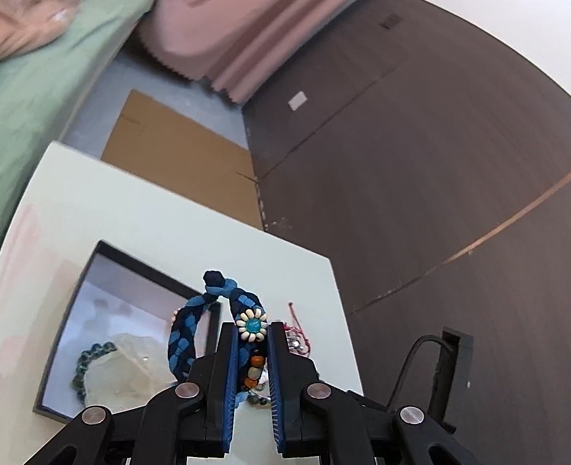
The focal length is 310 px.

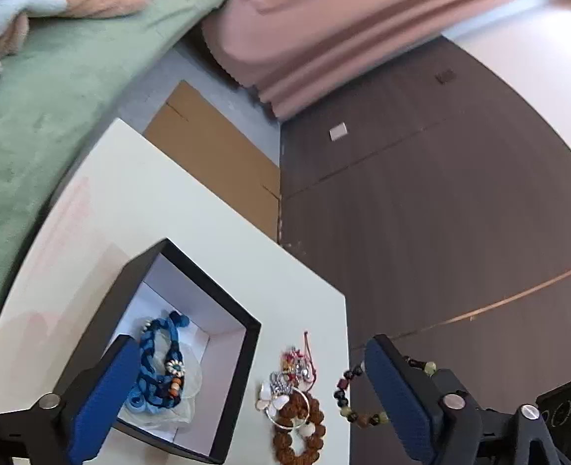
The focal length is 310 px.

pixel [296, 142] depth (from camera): 158 cm
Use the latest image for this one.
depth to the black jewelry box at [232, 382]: 19 cm
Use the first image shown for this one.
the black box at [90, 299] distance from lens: 19 cm
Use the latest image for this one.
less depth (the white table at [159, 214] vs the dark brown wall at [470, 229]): The white table
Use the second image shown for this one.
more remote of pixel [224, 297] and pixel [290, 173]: Pixel [290, 173]
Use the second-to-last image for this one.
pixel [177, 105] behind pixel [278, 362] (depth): 118 cm
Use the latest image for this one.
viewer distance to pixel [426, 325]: 71 cm
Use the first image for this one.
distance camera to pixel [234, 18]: 116 cm
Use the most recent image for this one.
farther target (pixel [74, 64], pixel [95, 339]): Pixel [74, 64]
